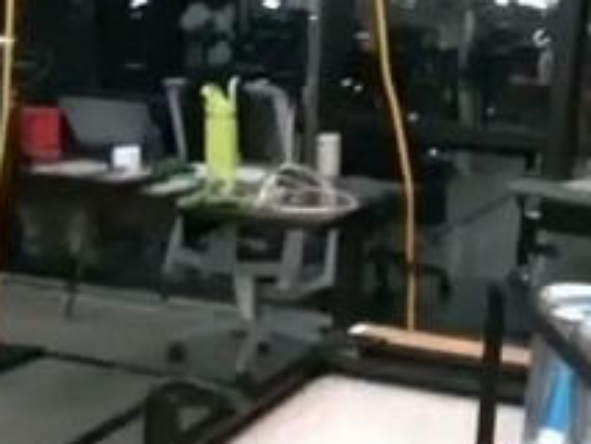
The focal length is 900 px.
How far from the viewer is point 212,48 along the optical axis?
388.2 cm

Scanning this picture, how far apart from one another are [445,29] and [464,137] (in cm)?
44.3

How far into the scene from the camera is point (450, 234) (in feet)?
11.860

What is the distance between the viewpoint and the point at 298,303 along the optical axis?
336.3 cm

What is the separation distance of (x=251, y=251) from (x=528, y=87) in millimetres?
1301

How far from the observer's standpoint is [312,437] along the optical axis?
71.0cm

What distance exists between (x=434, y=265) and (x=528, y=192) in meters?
2.502

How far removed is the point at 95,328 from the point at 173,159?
4.133 feet

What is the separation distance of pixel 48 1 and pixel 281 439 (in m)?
3.544

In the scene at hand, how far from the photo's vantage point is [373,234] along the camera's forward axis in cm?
258.2

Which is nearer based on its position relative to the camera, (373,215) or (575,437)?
(575,437)

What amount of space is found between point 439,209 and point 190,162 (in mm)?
1305

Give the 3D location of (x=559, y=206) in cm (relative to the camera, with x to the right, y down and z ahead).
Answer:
(34.5, -2.3, 115.1)

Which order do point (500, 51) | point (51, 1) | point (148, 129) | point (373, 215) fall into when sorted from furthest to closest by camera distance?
point (51, 1), point (500, 51), point (148, 129), point (373, 215)

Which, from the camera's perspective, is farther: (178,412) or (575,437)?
(178,412)

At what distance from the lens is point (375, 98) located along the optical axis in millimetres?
3667

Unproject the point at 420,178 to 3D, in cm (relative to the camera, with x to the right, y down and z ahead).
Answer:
(50.6, -17.3, 363.2)

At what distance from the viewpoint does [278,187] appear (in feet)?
7.728

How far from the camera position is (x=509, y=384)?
0.795 metres

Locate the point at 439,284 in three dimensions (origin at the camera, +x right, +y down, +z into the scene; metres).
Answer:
(0.594, 0.253, 3.669)

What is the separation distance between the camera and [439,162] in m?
3.585

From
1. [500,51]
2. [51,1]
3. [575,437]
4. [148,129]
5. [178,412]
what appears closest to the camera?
[575,437]

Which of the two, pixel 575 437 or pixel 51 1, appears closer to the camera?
pixel 575 437
